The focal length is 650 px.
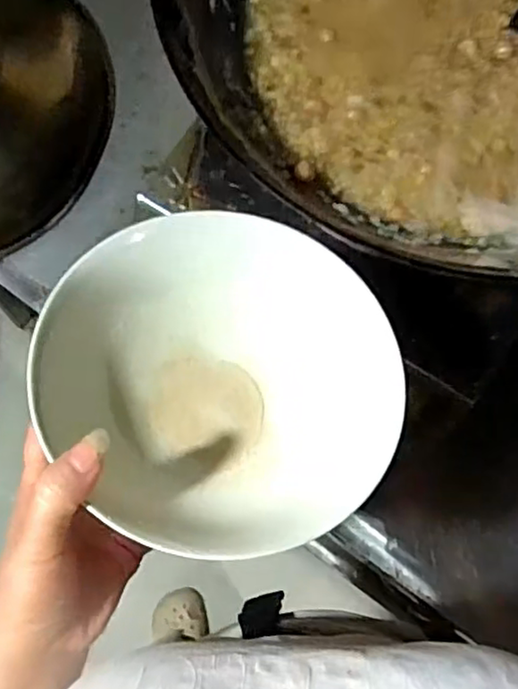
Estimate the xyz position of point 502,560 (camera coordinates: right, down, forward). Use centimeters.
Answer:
(23.0, 20.8, 61.5)

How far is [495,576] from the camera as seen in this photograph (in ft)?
2.027

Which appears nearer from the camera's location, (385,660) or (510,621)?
(385,660)

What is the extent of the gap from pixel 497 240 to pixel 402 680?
0.271m

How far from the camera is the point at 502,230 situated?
42.5 cm

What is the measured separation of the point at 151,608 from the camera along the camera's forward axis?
1204mm

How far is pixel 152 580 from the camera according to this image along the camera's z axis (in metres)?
1.217

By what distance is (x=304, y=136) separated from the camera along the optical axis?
44.5cm

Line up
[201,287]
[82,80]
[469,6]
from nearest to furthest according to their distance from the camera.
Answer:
[201,287], [469,6], [82,80]

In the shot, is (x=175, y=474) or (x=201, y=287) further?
(x=201, y=287)

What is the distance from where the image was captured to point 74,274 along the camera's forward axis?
32.4 centimetres

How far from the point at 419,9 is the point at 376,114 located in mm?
85

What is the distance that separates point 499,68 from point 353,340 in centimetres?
23.0

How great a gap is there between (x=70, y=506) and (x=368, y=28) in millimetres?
374

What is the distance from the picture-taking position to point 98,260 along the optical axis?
13.12 inches

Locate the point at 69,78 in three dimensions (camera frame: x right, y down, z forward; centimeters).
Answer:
(-18.3, -24.7, 65.4)

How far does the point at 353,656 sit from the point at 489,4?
16.89 inches

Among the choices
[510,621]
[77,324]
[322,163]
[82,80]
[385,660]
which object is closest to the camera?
[385,660]

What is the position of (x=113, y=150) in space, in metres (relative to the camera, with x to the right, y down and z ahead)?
(-0.143, -0.183, 0.661)

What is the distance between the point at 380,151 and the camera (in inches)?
17.51

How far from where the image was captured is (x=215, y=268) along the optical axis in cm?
37.1

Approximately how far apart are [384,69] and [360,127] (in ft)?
0.144
